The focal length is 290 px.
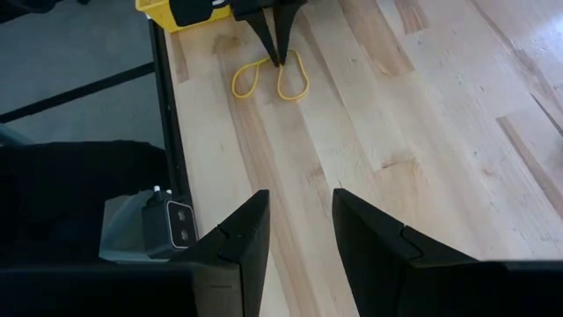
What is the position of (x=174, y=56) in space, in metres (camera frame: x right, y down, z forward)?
(-0.139, -0.131, 0.377)

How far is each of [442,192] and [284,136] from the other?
0.164 m

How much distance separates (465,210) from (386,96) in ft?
0.444

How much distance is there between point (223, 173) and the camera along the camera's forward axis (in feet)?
1.013

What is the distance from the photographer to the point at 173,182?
311 mm

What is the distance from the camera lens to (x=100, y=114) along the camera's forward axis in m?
1.454

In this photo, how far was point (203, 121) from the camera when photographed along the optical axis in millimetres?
335

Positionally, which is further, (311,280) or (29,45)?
(29,45)

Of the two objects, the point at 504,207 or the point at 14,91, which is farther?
the point at 14,91

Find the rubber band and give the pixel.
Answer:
[279, 89]

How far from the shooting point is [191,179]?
0.313 meters

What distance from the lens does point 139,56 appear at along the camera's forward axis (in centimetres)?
154.7

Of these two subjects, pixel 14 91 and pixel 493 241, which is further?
pixel 14 91

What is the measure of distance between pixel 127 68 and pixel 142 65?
94 mm

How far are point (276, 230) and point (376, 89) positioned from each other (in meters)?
0.185

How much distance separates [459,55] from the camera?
31.0cm

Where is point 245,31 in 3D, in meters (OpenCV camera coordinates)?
(-0.045, -0.162, 0.372)

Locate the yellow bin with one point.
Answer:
(163, 10)

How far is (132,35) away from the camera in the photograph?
1.618 m
